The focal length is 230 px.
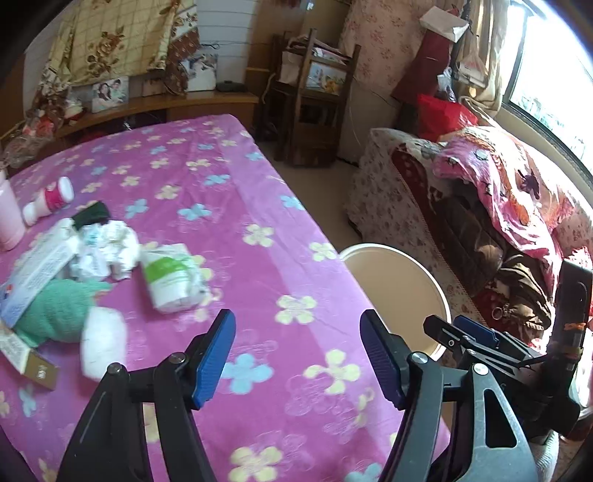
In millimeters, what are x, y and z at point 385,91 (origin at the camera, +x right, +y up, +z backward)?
(614, 1120, -1170)

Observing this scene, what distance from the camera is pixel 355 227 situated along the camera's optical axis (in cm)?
106.7

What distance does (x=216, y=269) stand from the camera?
23.0 centimetres

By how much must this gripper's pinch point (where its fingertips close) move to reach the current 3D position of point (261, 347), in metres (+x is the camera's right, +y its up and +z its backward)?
(-0.030, -0.046, -0.055)

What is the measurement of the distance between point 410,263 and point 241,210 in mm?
358

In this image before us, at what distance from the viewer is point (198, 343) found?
8.3cm

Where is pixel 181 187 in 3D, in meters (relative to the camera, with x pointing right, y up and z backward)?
(-0.178, 0.104, -0.312)

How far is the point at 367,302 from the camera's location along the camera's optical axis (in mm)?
246

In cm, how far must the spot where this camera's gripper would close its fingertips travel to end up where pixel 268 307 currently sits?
8.9

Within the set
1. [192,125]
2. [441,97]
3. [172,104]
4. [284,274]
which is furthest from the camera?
[172,104]

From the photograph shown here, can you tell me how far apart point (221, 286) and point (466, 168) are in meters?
0.64

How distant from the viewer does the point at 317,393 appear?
0.17 metres

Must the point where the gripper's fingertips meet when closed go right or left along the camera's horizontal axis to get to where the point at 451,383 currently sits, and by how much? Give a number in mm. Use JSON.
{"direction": "right", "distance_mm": 58}

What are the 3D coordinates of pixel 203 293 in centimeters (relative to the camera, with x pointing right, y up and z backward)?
(-8.6, -3.6, -19.6)

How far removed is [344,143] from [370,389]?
5.292ft

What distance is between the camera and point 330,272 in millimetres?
262

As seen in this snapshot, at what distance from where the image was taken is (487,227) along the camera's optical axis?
0.48 meters

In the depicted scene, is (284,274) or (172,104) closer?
(284,274)

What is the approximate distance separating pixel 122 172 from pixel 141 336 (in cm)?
33.5

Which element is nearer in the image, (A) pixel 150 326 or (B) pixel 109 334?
(B) pixel 109 334

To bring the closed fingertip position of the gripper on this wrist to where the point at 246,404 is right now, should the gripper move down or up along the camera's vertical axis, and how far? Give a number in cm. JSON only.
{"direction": "down", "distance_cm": 8.4}

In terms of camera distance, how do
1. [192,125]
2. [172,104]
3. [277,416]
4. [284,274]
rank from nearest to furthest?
[277,416] < [284,274] < [192,125] < [172,104]

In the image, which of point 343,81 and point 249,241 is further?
point 343,81

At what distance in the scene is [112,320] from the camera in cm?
12.8

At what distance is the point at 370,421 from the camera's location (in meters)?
0.15

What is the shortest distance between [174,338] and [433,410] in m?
0.20

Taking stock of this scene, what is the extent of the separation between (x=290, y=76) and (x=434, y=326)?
1.49 metres
